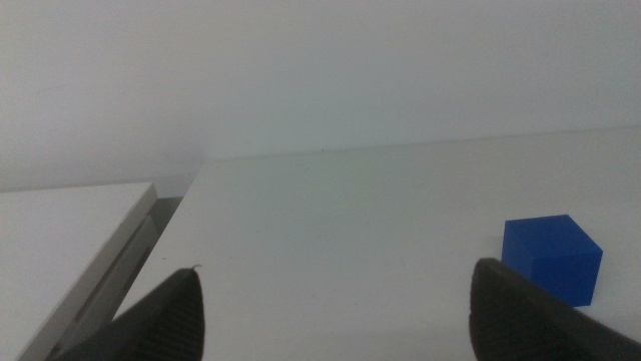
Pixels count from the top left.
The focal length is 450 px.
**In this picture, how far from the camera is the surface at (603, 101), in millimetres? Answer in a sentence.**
The surface at (603, 101) sits about 600 millimetres away.

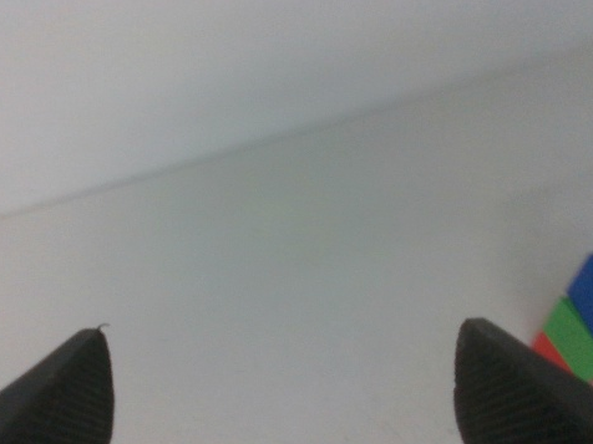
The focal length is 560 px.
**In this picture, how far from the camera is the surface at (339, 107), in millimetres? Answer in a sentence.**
The surface at (339, 107) sits about 660 millimetres away.

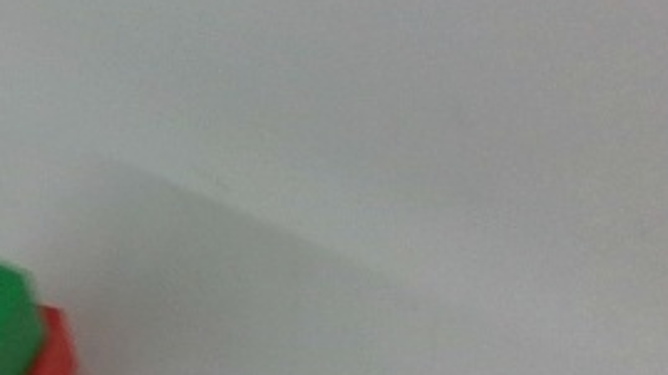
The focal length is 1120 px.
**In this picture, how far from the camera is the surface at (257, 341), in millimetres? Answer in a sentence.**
The surface at (257, 341) sits about 440 millimetres away.

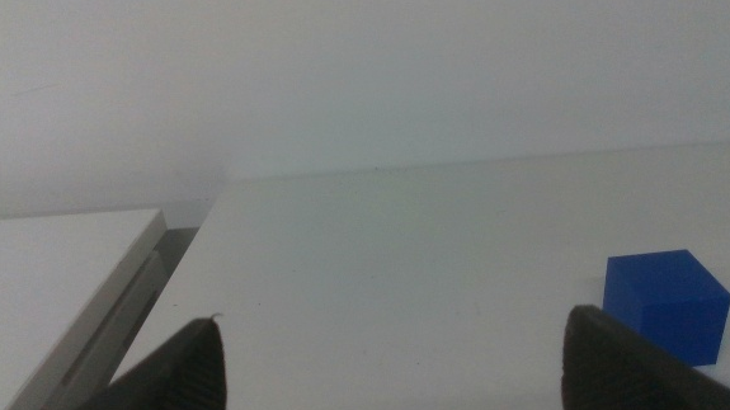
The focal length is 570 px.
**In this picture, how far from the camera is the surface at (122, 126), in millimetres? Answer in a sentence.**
The surface at (122, 126) sits about 623 millimetres away.

